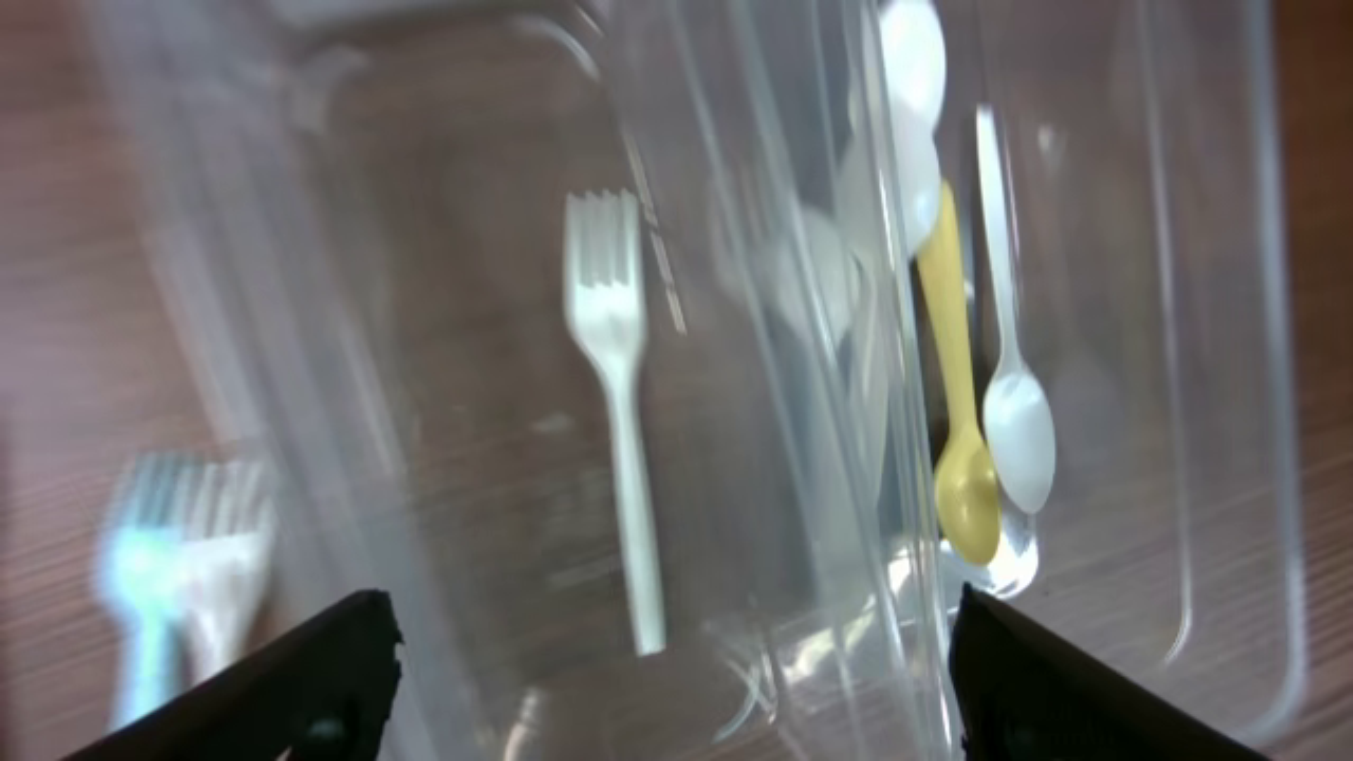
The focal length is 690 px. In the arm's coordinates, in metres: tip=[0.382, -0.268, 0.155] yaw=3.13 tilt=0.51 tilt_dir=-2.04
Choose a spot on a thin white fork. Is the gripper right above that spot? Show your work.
Thin white fork: pixel (603, 265)
Going straight down, the gripper lands at: (566, 468)
Error right in the image ≈ 0.013 m
Error up in the image ≈ 0.075 m
Image right, in the arm's axes = (cos(yaw), sin(yaw)) = (cos(3.13), sin(3.13)) = (-1.000, 0.012)
Image up, in the arm's axes = (-sin(yaw), cos(yaw)) = (-0.012, -1.000)
Move = error right * image right + error up * image up = 0.013 * (-1.000, 0.012) + 0.075 * (-0.012, -1.000) = (-0.014, -0.075) m
Target = tip + move = (0.382, -0.268) + (-0.014, -0.075) = (0.368, -0.343) m
Distance to move = sqrt((-0.014)^2 + (-0.075)^2) = 0.076 m
Lined up (within 0.02 m)? 0.076 >= 0.02, so no
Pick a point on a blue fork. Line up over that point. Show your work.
Blue fork: pixel (142, 531)
Going straight down, the gripper lands at: (566, 468)
Error right in the image ≈ -0.133 m
Error up in the image ≈ -0.018 m
Image right, in the arm's axes = (cos(yaw), sin(yaw)) = (cos(3.13), sin(3.13)) = (-1.000, 0.012)
Image up, in the arm's axes = (-sin(yaw), cos(yaw)) = (-0.012, -1.000)
Move = error right * image right + error up * image up = -0.133 * (-1.000, 0.012) + (-0.018) * (-0.012, -1.000) = (0.133, 0.016) m
Target = tip + move = (0.382, -0.268) + (0.133, 0.016) = (0.515, -0.252) m
Distance to move = sqrt(0.133^2 + 0.016^2) = 0.134 m
Lined up before moving (within 0.02 m)? 0.134 >= 0.02, so no
